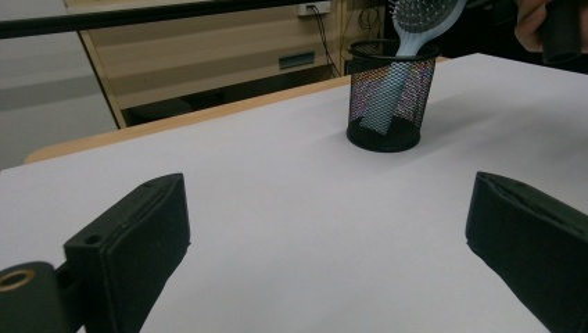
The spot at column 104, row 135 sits 44 cm from the camera.
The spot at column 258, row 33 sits 142 cm from the camera.
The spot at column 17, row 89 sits 106 cm from the camera.
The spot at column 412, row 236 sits 22 cm from the camera.
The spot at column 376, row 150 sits 32 cm from the camera.
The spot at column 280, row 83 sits 172 cm from the camera.
